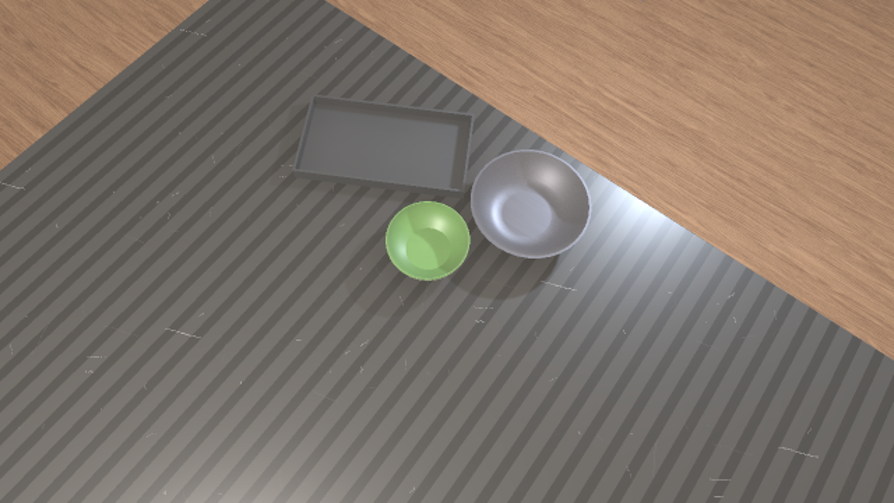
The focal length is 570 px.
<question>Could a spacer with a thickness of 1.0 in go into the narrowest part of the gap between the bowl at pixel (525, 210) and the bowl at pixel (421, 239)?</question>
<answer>No</answer>
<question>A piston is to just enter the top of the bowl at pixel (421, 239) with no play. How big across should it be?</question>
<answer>4.1 in</answer>
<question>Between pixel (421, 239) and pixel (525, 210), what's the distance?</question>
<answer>5.9 in</answer>
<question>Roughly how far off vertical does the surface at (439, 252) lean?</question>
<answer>90 degrees</answer>
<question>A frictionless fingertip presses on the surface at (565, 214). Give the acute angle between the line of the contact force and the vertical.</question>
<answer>36 degrees</answer>
